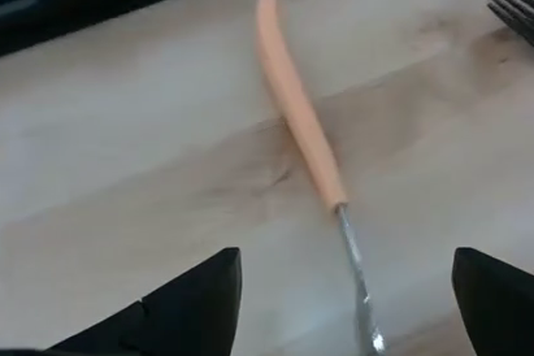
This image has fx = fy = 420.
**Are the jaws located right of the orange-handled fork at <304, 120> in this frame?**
Yes

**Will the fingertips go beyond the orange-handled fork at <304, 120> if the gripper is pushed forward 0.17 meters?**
Yes

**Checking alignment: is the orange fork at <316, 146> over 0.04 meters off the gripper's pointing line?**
No

